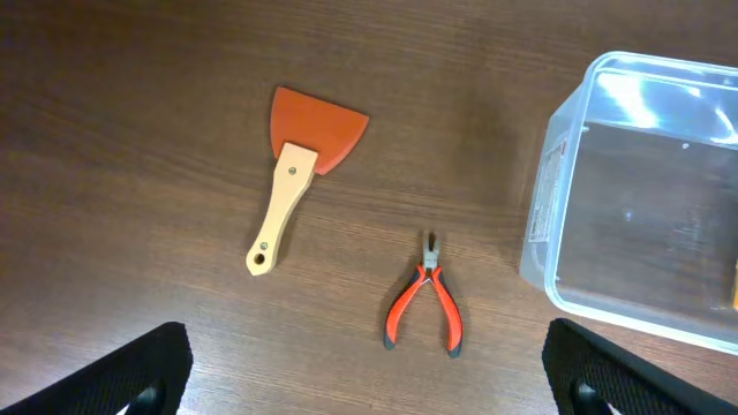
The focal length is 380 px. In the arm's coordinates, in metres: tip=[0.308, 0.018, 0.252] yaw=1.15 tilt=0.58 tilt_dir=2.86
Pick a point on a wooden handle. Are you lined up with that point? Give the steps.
Wooden handle: at (295, 163)
Where the gripper would land: (391, 275)
Error right in the picture ≈ -0.092 m
Error up in the picture ≈ 0.105 m
Picture right, in the arm's axes = (cos(yaw), sin(yaw)) = (cos(1.15), sin(1.15)) = (0.408, 0.913)
Picture up, in the arm's axes = (-sin(yaw), cos(yaw)) = (-0.913, 0.408)
Move = error right × picture right + error up × picture up = -0.092 × (0.408, 0.913) + 0.105 × (-0.913, 0.408) = (-0.133, -0.041) m
New position = tip + move = (0.308, 0.018) + (-0.133, -0.041) = (0.175, -0.023) m
Distance to move = √((-0.133)² + (-0.041)²) = 0.139 m
Lined up (within 0.02 m)? 0.139 ≥ 0.02, so no
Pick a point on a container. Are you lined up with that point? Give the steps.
Container: at (631, 243)
Where the gripper would land: (391, 275)
Error right in the picture ≈ 0.220 m
Error up in the picture ≈ 0.033 m
Picture right, in the arm's axes = (cos(yaw), sin(yaw)) = (cos(1.15), sin(1.15)) = (0.408, 0.913)
Picture up, in the arm's axes = (-sin(yaw), cos(yaw)) = (-0.913, 0.408)
Move = error right × picture right + error up × picture up = 0.220 × (0.408, 0.913) + 0.033 × (-0.913, 0.408) = (0.060, 0.214) m
New position = tip + move = (0.308, 0.018) + (0.060, 0.214) = (0.368, 0.232) m
Distance to move = √(0.060² + 0.214²) = 0.222 m
Lined up (within 0.02 m)? 0.222 ≥ 0.02, so no
